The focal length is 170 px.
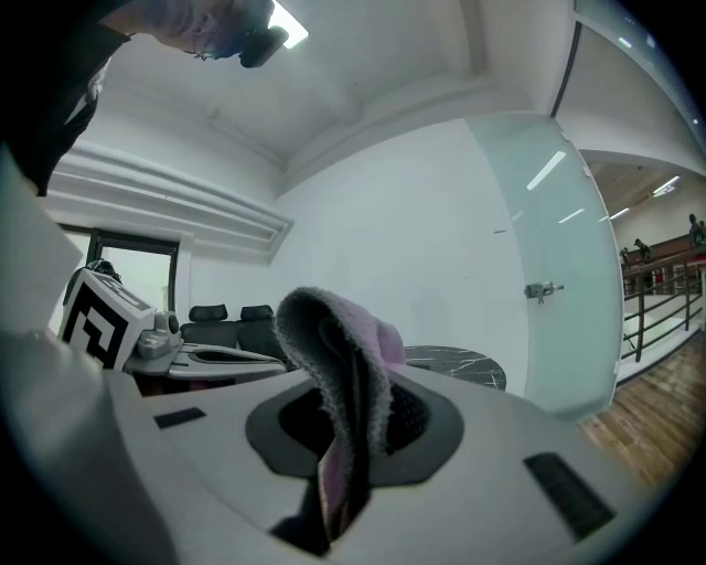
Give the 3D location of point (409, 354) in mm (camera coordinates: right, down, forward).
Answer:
(311, 445, 916)

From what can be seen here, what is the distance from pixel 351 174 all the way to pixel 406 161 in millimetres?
533

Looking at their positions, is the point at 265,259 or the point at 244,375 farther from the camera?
the point at 265,259

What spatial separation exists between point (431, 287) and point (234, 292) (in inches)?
72.53

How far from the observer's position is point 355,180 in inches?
56.06

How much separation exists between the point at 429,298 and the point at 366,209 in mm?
883

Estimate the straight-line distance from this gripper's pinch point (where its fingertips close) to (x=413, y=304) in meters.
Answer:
1.11

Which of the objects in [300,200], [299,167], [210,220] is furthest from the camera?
[299,167]

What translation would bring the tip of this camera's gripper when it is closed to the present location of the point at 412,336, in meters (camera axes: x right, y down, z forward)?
(0.392, 0.344, 1.005)

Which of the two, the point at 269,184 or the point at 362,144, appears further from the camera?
the point at 269,184

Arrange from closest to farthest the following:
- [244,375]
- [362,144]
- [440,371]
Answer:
[244,375]
[440,371]
[362,144]

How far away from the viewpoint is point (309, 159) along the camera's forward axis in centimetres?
187.2

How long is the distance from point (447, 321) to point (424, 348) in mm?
233

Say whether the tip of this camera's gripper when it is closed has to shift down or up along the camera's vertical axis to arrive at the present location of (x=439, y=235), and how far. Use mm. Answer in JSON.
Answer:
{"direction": "up", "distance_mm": 362}

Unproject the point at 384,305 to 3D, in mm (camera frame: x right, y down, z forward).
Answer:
(204, 190, 1234)

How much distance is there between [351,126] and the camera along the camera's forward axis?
159.5cm

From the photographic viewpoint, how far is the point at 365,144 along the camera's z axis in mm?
1469

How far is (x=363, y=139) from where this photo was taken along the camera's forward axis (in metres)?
1.49

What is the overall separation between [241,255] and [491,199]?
2373 millimetres

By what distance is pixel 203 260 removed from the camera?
128.1 cm

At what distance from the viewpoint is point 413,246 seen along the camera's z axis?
3.815ft

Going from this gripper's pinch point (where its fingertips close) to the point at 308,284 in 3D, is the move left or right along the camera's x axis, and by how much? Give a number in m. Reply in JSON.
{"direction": "left", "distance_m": 0.476}

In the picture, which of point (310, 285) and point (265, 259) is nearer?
point (310, 285)

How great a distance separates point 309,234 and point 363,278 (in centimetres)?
77.4

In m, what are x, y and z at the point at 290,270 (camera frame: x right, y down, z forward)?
(-0.726, -0.097, 1.741)

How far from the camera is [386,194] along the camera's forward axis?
4.187 ft

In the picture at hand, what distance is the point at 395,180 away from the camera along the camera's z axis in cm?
124.5
